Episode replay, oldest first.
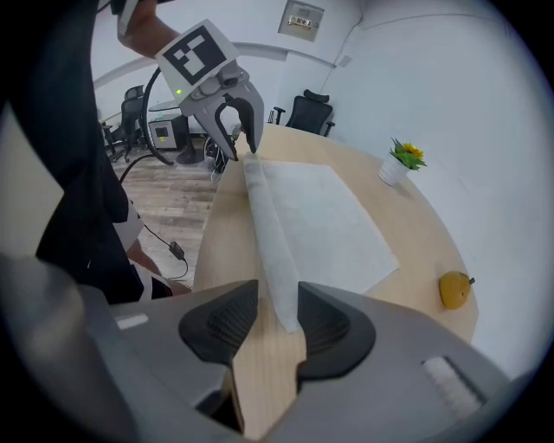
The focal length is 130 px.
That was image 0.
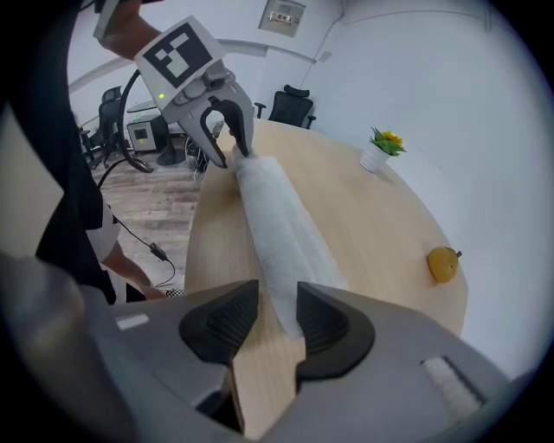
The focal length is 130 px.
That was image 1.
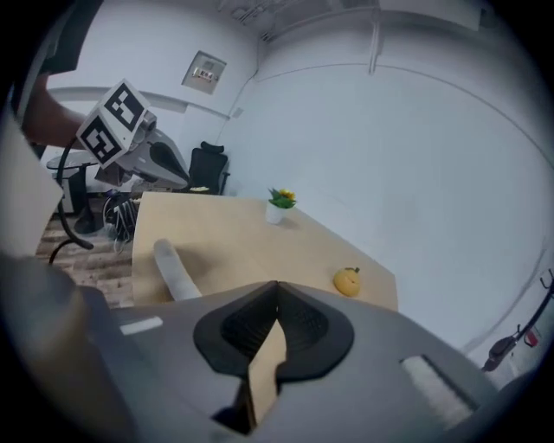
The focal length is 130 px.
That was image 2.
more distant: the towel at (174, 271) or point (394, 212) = point (394, 212)
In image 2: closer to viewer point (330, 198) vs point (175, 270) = point (175, 270)
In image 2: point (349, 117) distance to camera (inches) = 29.1
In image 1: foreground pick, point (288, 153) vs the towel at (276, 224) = towel at (276, 224)
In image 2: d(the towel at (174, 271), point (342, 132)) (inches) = 45.2
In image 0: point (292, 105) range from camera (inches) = 60.6
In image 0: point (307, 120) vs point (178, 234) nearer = point (178, 234)
